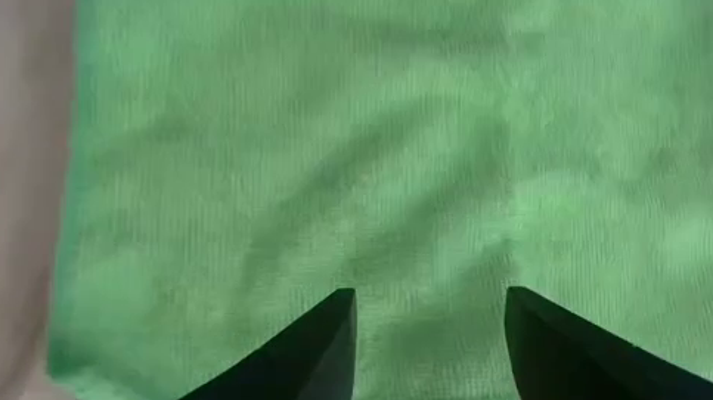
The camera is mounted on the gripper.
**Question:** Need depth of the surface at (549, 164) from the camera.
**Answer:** 7.1 inches, roughly.

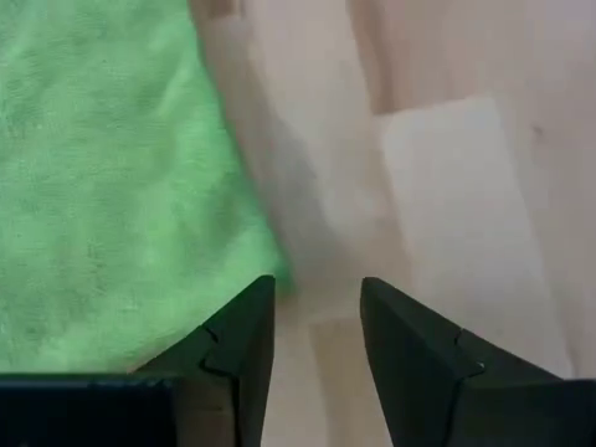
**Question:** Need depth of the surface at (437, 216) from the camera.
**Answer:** 6.0 inches, roughly.

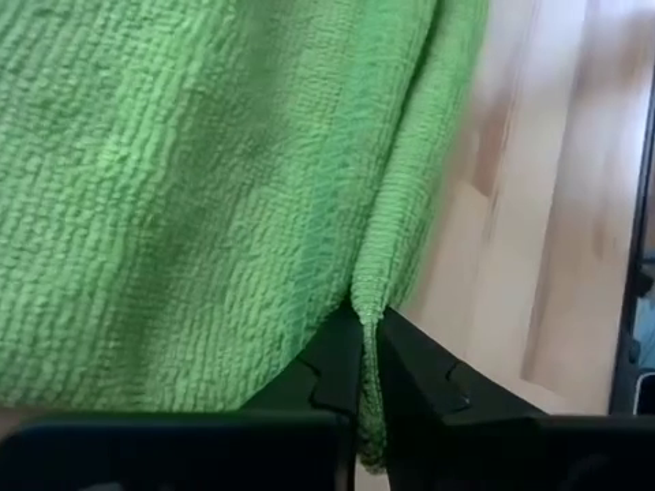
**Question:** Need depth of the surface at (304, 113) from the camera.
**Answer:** 4.7 inches, roughly.

